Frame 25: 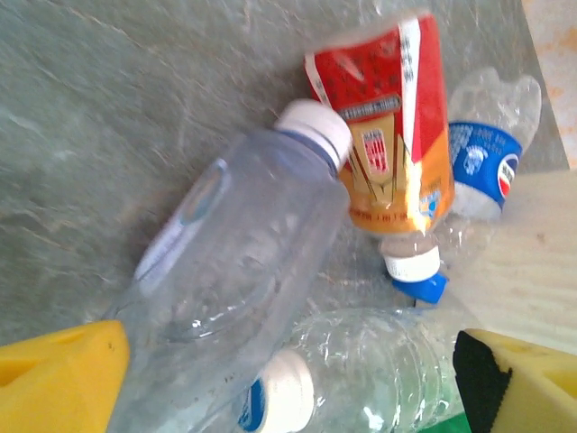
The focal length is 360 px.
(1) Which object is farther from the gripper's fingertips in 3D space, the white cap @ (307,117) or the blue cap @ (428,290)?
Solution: the blue cap
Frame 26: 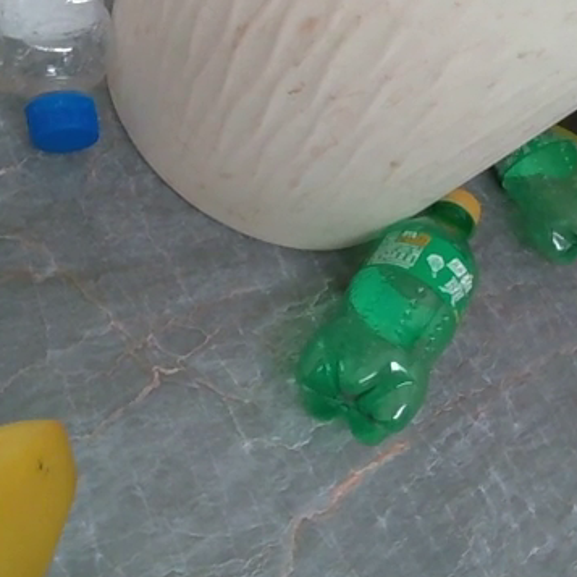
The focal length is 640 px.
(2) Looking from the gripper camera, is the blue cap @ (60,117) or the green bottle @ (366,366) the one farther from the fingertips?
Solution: the blue cap
